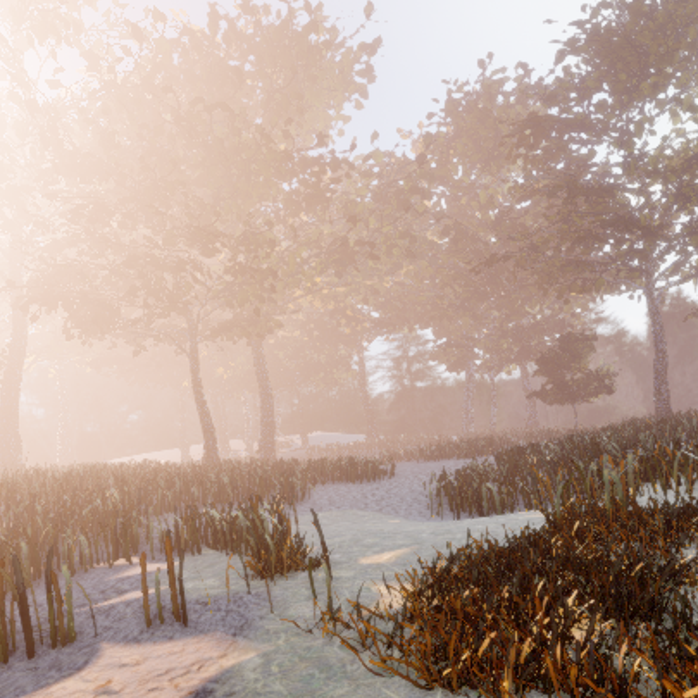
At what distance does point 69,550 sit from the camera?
10685mm

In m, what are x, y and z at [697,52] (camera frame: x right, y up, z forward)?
(20.41, 17.09, 36.24)

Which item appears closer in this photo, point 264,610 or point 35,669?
point 35,669

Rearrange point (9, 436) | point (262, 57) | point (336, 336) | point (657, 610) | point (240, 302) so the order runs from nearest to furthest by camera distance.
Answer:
1. point (657, 610)
2. point (240, 302)
3. point (9, 436)
4. point (262, 57)
5. point (336, 336)

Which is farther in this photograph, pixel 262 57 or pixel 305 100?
pixel 305 100

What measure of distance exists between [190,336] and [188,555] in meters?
24.0

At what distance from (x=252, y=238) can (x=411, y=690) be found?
27554 mm

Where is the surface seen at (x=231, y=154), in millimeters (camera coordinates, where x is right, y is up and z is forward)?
(-6697, 10665, 32496)

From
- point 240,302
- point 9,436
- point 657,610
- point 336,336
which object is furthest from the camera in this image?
point 336,336

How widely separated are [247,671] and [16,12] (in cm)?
3391

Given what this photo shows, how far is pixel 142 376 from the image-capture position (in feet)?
214

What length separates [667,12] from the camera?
33980 millimetres

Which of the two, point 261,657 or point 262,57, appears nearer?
point 261,657

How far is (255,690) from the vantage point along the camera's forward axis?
4.24 meters

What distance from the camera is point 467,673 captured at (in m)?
3.97

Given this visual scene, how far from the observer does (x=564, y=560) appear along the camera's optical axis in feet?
20.1

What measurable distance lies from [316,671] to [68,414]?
70.7 metres

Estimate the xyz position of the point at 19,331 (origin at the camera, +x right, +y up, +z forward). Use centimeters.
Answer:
(-2243, 99, 3696)

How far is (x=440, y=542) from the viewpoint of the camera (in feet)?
30.9

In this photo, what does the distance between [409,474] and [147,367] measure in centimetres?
3770

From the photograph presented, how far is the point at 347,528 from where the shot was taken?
14185 mm

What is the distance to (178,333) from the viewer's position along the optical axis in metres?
38.5

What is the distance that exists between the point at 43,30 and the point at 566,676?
34215 mm
